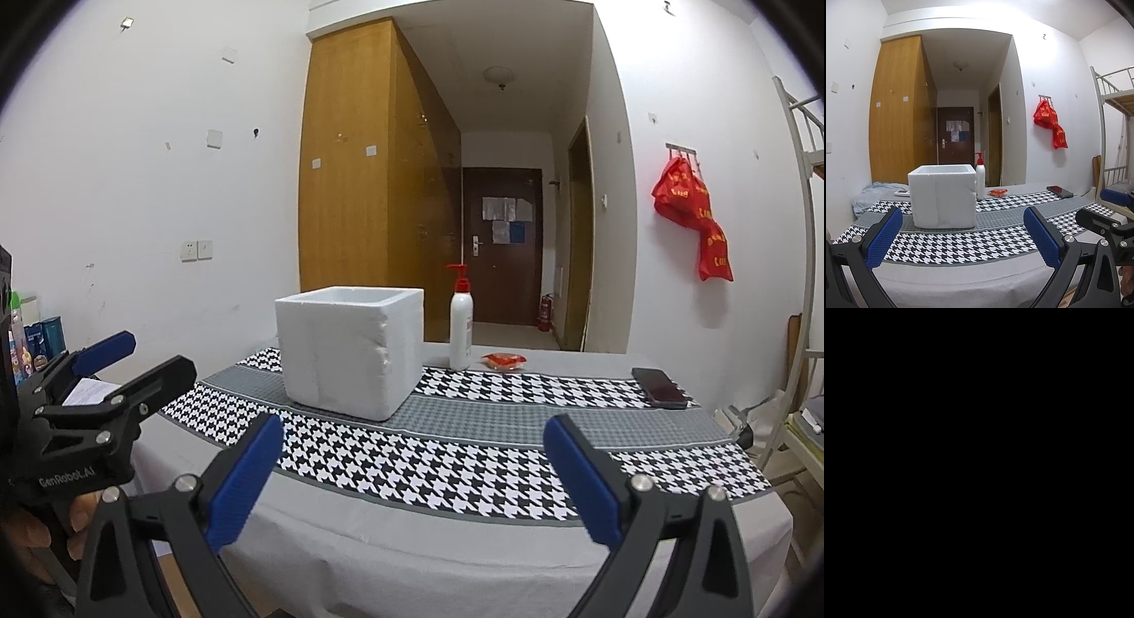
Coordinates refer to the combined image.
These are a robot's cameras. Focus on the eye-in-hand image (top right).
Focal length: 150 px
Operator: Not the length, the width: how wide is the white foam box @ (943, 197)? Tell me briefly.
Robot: About 176mm, judging by the image.
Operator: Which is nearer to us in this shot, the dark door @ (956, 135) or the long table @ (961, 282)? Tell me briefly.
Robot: The nearer one is the long table.
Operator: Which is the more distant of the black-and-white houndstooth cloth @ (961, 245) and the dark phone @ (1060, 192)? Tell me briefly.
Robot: My answer is the dark phone.
